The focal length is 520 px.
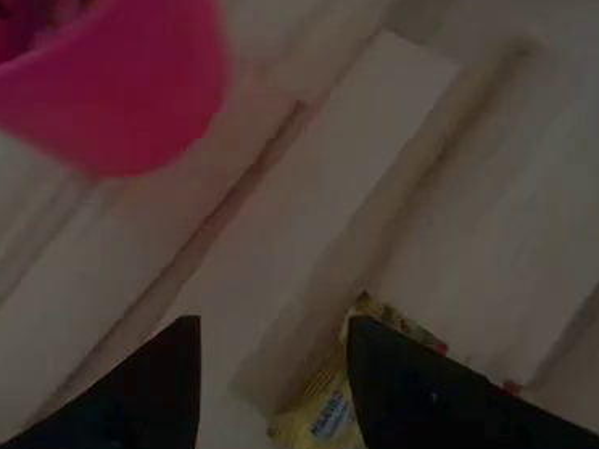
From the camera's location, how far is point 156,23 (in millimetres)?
176

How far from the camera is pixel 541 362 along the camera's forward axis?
0.731 feet

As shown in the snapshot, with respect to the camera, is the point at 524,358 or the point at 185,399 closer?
the point at 185,399

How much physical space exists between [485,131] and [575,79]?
0.046 meters

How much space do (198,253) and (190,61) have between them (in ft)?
0.284

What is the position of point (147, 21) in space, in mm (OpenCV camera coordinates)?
(-50, -67, 170)

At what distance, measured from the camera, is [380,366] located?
0.088 meters

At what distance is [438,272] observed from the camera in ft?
0.774

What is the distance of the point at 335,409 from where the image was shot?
0.216 m

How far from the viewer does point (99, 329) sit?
238 millimetres

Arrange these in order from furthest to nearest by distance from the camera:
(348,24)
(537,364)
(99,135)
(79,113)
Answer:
(348,24) → (537,364) → (99,135) → (79,113)

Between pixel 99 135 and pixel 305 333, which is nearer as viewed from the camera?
pixel 99 135

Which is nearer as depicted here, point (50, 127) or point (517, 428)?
point (517, 428)

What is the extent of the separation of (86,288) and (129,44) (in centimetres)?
12.8

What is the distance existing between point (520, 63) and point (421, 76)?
45mm

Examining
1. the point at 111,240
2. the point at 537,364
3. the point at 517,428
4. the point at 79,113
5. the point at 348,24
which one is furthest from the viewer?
the point at 348,24

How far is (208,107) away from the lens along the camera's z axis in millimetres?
259

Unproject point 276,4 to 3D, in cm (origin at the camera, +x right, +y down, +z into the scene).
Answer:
(-1.3, -11.6, 28.1)

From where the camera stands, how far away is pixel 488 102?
0.257 m

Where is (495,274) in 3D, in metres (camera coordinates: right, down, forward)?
(0.082, 0.022, 0.234)

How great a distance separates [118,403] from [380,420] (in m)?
0.046

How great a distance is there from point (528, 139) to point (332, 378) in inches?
5.46

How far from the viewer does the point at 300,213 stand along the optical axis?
9.75 inches
